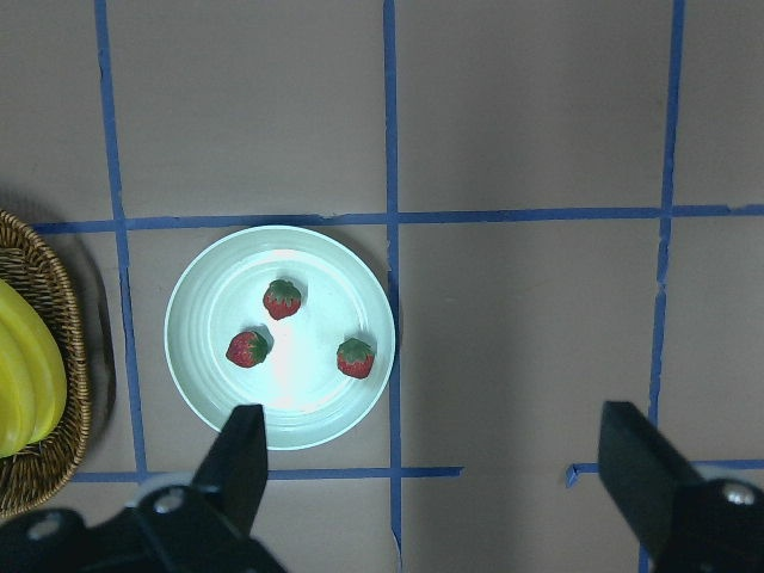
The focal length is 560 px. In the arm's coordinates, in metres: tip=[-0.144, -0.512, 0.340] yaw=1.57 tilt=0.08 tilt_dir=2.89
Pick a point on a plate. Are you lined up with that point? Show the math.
Plate: at (299, 412)
Going straight down, the gripper lands at: (405, 279)
Offset right in the picture ≈ -0.098 m
Offset up in the picture ≈ -0.120 m
Picture right, in the arm's axes = (cos(yaw), sin(yaw)) = (cos(1.57), sin(1.57)) = (0.001, 1.000)
Picture up, in the arm's axes = (-sin(yaw), cos(yaw)) = (-1.000, 0.001)
Move = offset right * picture right + offset up * picture up = -0.098 * (0.001, 1.000) + (-0.120) * (-1.000, 0.001) = (0.120, -0.098) m
Target = tip + move = (-0.144, -0.512) + (0.120, -0.098) = (-0.024, -0.610) m
Length of the move = sqrt(0.120^2 + (-0.098)^2) = 0.155 m
Lined up (within 0.02 m)? 0.155 >= 0.02, so no
